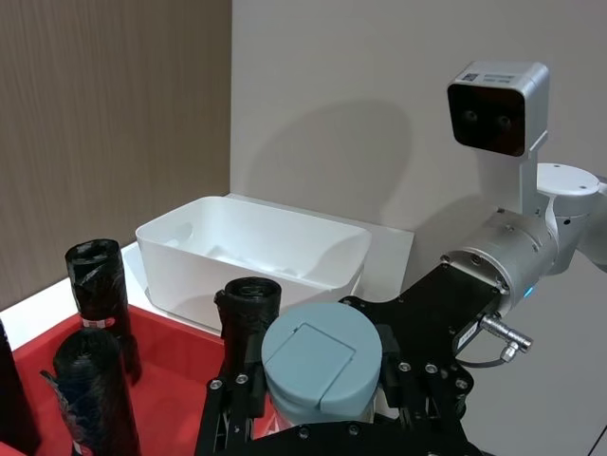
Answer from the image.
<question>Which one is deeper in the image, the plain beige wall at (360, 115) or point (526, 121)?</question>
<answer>The plain beige wall at (360, 115).</answer>
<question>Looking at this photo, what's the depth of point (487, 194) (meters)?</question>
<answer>0.245 meters.</answer>
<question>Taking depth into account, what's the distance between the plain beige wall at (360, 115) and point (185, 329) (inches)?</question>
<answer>24.0 inches.</answer>
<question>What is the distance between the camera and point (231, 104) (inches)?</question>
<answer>36.5 inches.</answer>
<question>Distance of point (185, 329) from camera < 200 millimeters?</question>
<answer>Nope.</answer>
